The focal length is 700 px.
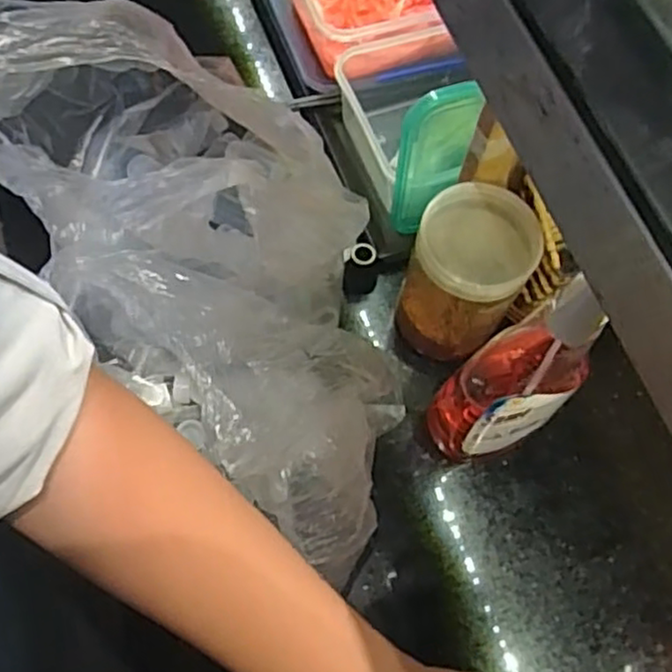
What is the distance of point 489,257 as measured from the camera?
509mm

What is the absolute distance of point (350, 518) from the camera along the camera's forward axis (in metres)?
0.425

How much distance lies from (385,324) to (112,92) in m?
0.323

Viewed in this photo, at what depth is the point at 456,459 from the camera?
1.931 ft

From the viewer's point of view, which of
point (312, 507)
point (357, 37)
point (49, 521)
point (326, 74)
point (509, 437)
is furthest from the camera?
point (326, 74)

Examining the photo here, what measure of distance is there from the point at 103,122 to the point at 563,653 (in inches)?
23.36

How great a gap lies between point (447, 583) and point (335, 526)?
0.587ft

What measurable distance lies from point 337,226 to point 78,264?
17.8cm

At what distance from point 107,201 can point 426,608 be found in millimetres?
386

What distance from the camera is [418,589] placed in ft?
1.802

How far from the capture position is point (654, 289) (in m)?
0.225

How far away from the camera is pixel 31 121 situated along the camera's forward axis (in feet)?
1.878

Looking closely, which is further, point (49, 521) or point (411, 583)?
point (411, 583)

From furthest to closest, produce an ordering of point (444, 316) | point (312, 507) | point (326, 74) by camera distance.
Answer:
1. point (326, 74)
2. point (444, 316)
3. point (312, 507)

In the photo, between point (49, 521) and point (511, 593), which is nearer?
point (49, 521)

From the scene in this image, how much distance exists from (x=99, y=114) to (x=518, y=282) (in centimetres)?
39.9

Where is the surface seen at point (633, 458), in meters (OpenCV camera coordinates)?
(0.257, 0.106, 0.604)

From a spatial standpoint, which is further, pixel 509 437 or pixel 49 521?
pixel 509 437

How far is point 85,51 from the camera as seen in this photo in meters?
0.438

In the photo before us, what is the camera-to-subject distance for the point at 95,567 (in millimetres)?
310

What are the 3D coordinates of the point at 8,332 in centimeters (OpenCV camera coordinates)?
(-12.3, -0.1, 26.2)

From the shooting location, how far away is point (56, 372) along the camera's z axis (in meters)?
0.275

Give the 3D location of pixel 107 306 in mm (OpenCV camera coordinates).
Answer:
(-193, -25, 591)
